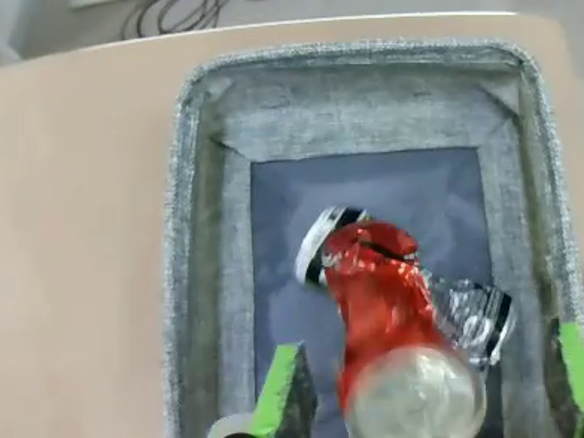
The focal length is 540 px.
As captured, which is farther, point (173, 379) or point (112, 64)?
point (112, 64)

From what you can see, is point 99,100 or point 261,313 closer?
point 261,313

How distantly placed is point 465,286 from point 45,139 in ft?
1.195

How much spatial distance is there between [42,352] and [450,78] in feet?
1.192

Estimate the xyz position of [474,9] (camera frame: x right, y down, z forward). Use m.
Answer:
(0.491, -0.571, 1.338)

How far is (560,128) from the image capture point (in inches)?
14.22

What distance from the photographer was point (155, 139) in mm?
419

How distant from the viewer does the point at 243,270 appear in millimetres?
367

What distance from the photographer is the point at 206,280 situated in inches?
13.78

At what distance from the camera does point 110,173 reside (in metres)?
0.419

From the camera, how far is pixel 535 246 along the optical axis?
32.3 centimetres

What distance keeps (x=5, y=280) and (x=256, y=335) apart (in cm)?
22.7

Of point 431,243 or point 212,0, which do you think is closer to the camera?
point 431,243

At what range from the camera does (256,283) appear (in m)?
0.364

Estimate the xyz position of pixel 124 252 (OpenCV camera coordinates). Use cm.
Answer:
(-12.8, 2.5, 39.8)

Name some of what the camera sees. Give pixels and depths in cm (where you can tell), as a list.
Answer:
- red can [380,313]
- silver can [478,313]: 29.3 cm

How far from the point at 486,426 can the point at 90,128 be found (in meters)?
0.382

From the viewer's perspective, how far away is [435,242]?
1.158 feet
